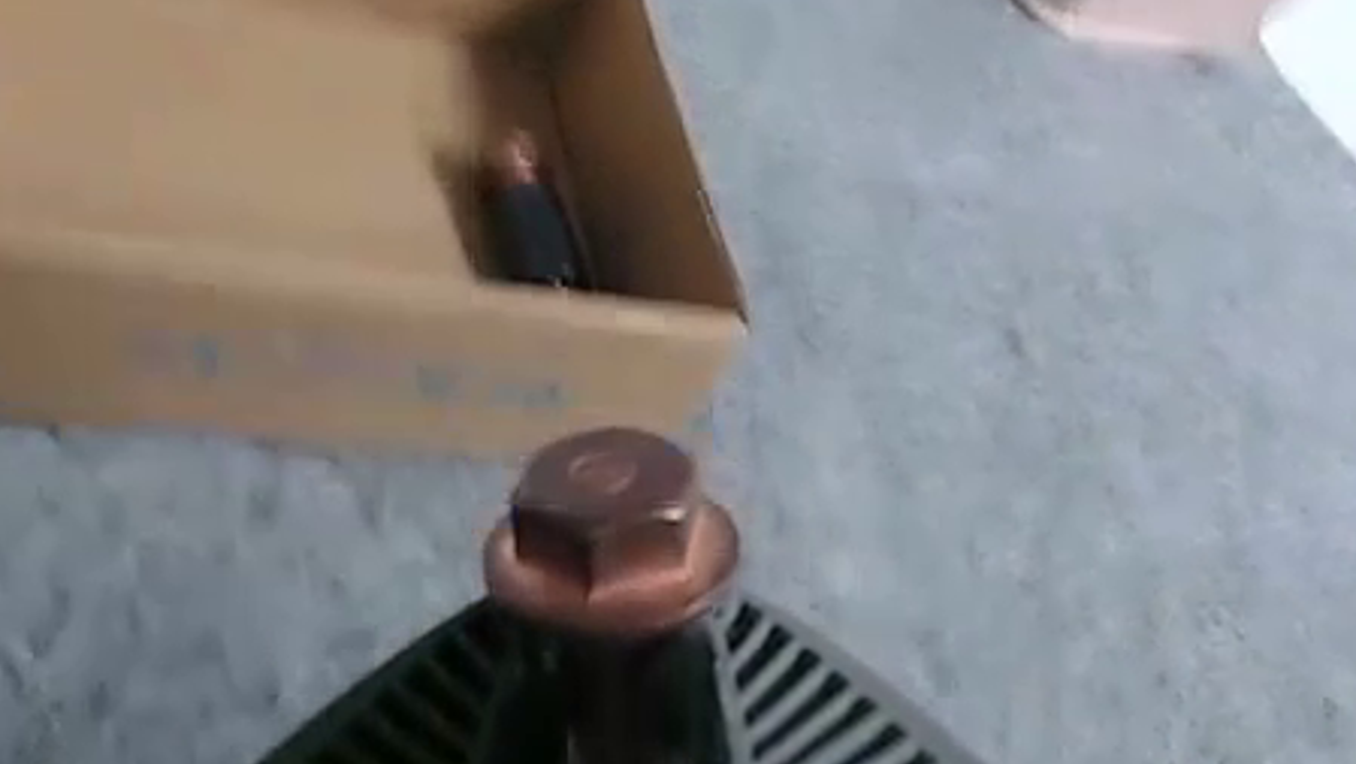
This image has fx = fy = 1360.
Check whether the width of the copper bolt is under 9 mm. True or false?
false
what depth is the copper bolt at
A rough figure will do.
114 mm
